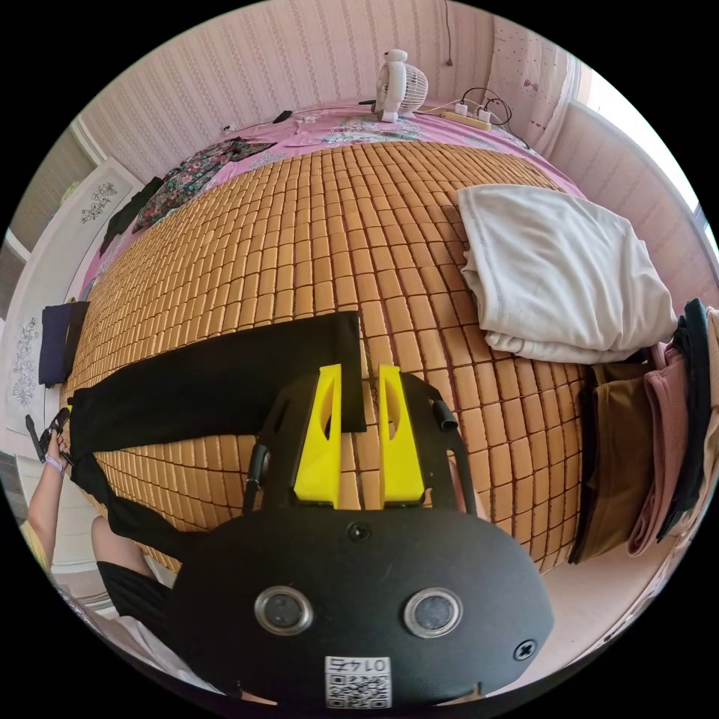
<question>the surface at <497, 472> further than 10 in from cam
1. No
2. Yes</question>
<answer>1. No</answer>
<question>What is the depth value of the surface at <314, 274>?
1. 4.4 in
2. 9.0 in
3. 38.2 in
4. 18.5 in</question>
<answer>2. 9.0 in</answer>
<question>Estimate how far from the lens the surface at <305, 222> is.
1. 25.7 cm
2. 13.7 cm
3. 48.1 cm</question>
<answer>1. 25.7 cm</answer>
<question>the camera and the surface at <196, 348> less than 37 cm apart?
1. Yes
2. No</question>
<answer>1. Yes</answer>
